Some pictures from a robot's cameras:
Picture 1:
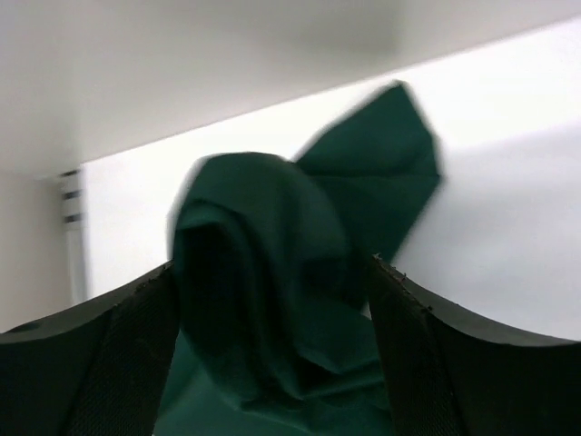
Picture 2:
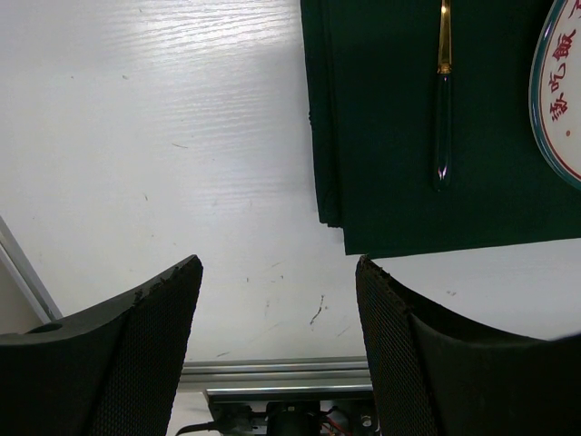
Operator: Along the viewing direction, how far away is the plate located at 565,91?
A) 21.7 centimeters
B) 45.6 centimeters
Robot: A)
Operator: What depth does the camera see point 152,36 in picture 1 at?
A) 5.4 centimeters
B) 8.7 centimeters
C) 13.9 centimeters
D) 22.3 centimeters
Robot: D)
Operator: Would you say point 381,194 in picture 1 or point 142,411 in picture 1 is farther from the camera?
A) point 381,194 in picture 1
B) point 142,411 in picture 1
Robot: A)
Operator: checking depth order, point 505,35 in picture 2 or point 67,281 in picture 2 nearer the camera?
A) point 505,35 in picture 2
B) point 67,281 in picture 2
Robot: A)
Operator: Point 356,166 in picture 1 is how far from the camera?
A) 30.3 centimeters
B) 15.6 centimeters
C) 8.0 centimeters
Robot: A)
